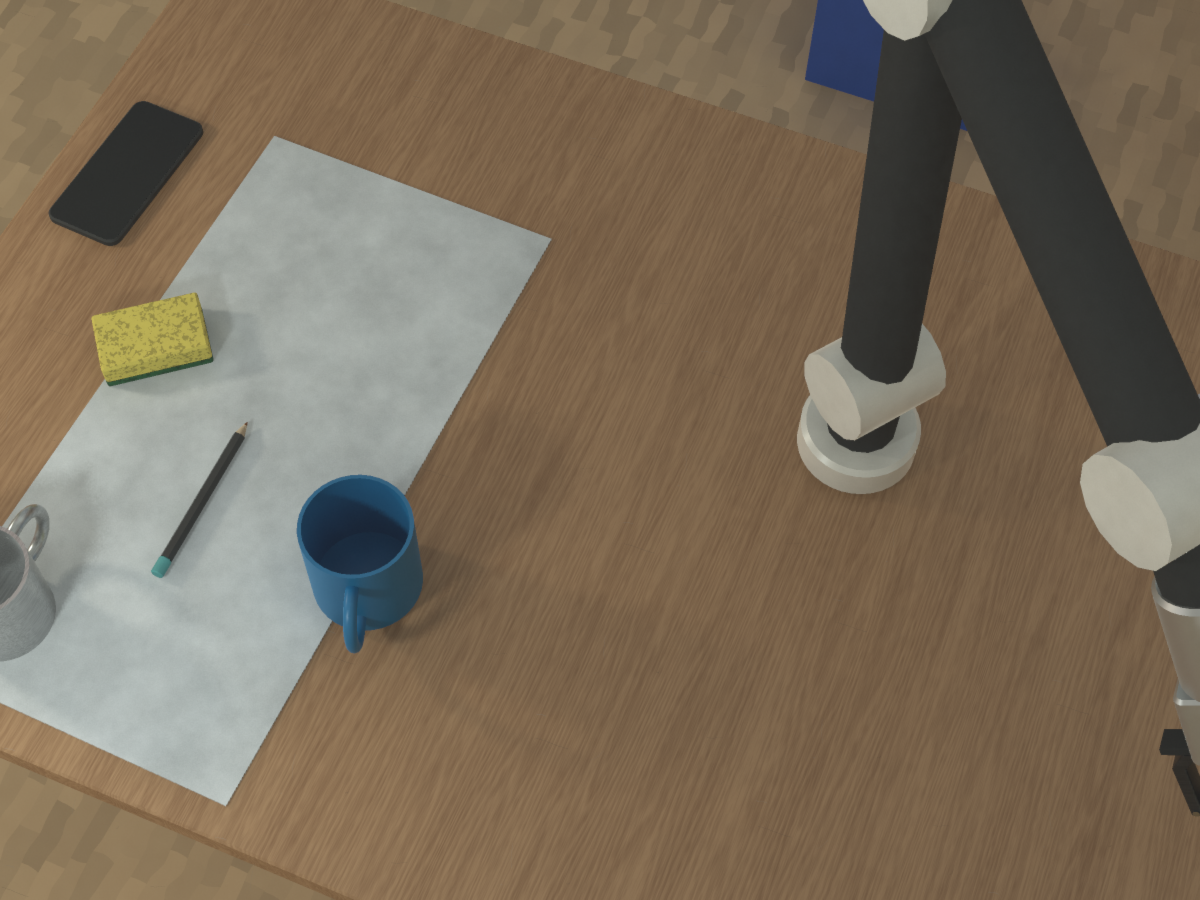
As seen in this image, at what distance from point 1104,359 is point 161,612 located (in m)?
0.740

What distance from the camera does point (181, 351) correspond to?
145.0cm

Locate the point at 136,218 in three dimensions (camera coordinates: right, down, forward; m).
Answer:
(-0.401, -0.200, 1.544)

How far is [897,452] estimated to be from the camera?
55.17 inches

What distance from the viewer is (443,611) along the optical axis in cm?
136.7

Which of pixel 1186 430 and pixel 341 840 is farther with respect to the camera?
pixel 341 840

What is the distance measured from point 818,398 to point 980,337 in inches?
8.22

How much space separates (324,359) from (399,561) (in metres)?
0.257

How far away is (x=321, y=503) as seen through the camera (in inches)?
52.20

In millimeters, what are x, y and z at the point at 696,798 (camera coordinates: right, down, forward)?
(70, 253, 1295)

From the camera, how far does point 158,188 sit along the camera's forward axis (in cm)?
155.9

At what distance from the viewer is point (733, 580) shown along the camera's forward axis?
1.383m

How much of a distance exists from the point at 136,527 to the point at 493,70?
0.544 metres

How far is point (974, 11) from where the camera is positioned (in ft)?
3.242

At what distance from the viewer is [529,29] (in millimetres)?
2788

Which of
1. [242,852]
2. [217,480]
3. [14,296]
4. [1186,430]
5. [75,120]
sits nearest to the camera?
[1186,430]

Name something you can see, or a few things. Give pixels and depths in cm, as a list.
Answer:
- sponge (152, 339): 145.4 cm

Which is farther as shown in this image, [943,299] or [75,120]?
[75,120]
